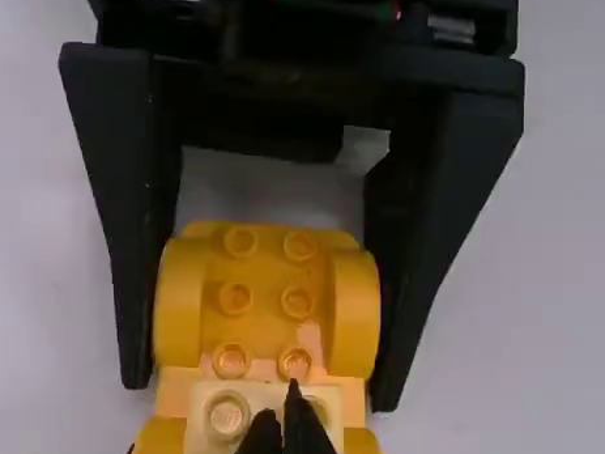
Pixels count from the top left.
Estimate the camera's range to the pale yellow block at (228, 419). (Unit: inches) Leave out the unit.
4.2
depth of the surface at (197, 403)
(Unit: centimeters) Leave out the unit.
10.8
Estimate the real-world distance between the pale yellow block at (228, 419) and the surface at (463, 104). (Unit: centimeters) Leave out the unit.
8.5
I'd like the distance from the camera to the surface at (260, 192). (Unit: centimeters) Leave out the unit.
17.3
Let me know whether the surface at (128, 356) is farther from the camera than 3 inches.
yep
